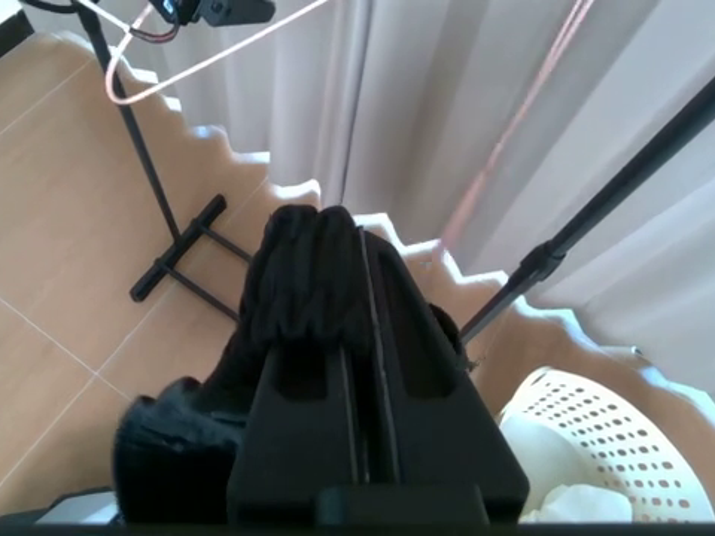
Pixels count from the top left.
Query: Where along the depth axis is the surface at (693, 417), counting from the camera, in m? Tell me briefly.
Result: Depth: 1.37 m.
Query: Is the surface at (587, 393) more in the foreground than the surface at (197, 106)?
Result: Yep
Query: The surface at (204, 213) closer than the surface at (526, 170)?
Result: Nope
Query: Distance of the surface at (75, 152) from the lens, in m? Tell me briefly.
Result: 1.49 m or so.
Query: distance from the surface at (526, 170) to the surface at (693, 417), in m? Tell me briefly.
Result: Estimated: 0.89 m.
